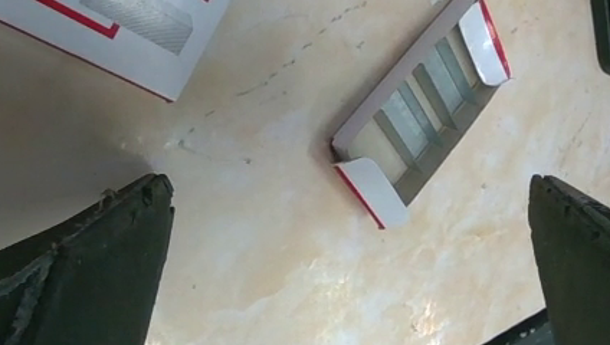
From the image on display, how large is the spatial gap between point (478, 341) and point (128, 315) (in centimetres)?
20.9

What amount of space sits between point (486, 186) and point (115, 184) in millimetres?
157

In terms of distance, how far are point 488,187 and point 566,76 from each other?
0.062m

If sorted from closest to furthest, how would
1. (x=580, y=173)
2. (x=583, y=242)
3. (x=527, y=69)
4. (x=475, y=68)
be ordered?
(x=583, y=242) → (x=475, y=68) → (x=527, y=69) → (x=580, y=173)

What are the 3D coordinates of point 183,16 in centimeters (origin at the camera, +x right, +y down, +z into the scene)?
(-2.6, -3.4, 13.3)

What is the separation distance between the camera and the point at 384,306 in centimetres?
23.7

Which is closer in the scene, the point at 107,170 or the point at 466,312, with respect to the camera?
the point at 107,170

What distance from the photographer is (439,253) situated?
247 mm

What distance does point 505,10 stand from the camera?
0.220 metres

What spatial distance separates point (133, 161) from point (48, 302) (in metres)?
0.063

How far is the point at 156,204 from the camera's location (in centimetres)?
14.0

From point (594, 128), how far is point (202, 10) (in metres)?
0.230

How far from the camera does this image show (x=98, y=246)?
0.109 metres

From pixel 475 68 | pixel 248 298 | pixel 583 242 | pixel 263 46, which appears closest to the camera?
pixel 583 242

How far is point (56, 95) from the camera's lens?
0.135 meters

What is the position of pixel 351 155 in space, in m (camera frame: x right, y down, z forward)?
(0.014, -0.005, 0.186)

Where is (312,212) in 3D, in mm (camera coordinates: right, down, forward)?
(3, 12, 195)

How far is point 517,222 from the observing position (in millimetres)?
278

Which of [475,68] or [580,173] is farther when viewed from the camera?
[580,173]

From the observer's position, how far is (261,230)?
0.607 feet

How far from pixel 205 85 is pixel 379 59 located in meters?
0.060

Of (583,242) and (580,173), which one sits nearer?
(583,242)

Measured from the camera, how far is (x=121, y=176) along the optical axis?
0.151 metres
